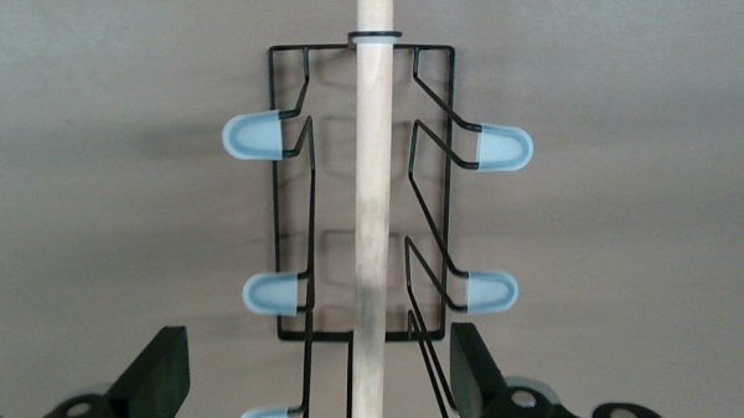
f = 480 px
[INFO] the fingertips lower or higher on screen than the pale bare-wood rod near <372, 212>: lower
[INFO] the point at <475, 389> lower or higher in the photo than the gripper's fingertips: lower
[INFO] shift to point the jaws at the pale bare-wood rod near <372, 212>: right 0.7 in and up 1.5 in
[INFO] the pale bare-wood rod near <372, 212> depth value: 7.5 in
